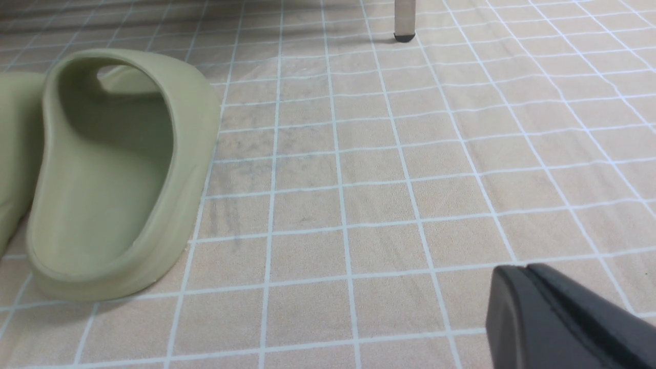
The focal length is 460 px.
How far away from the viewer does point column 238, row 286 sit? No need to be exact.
That's 28 cm.
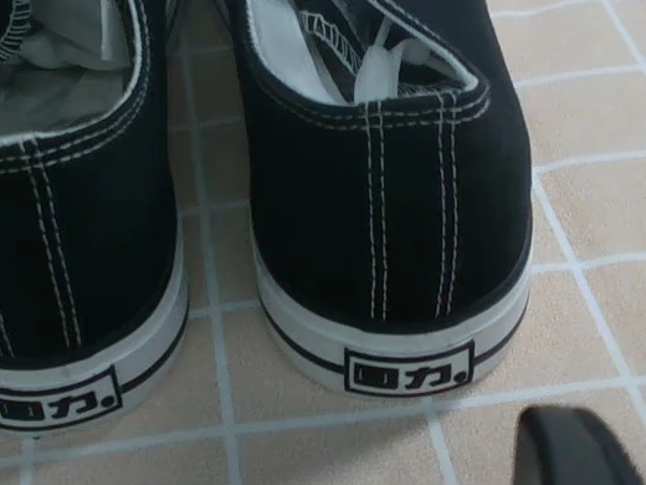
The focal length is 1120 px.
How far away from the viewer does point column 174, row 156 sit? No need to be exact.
That's 35 cm.
